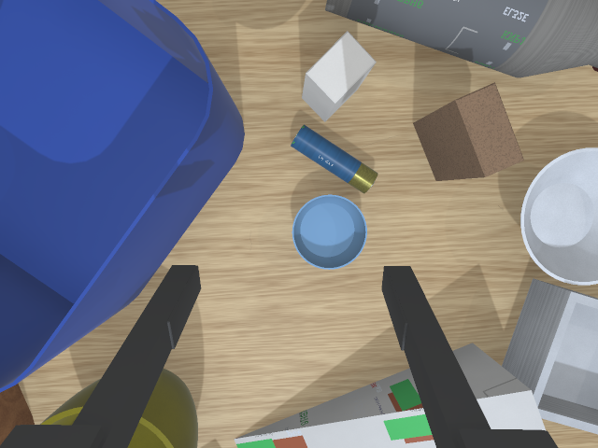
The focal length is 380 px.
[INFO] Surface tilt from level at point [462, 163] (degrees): 90
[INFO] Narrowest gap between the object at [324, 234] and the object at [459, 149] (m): 0.065
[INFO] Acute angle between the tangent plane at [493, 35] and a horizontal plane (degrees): 56
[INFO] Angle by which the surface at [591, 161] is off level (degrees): 52
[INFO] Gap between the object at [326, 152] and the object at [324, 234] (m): 0.012
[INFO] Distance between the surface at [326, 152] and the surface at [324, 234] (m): 0.061
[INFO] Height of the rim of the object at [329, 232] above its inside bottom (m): 0.016
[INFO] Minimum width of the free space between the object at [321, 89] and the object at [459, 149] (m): 0.049
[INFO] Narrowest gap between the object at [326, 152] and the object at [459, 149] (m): 0.041
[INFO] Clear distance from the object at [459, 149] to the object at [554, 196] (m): 0.033
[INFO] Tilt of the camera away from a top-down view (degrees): 5
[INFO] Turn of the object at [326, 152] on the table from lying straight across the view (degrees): 33
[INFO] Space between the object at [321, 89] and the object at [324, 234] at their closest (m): 0.054
